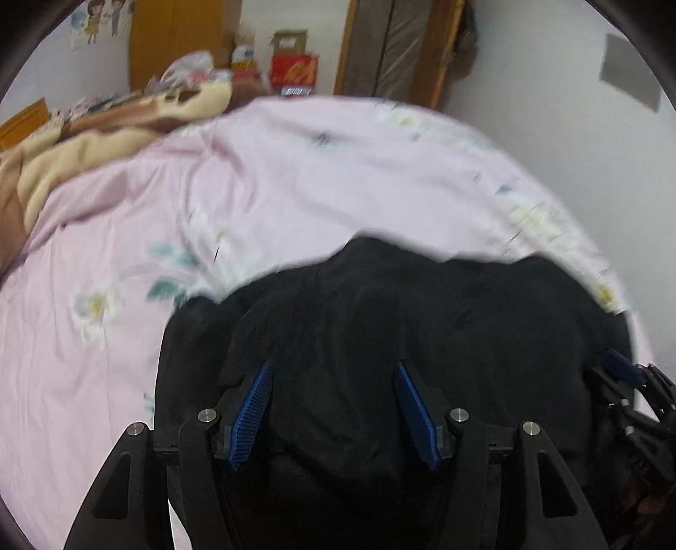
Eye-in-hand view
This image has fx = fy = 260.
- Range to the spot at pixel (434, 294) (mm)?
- 172 mm.
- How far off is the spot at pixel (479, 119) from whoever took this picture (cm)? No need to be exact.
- 142 cm.
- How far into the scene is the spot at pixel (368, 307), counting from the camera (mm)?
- 149 mm.
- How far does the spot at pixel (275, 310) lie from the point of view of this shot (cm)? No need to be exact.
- 14 cm.
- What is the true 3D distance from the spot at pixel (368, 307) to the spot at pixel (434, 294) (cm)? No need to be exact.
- 5 cm.
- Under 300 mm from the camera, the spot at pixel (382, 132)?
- No.
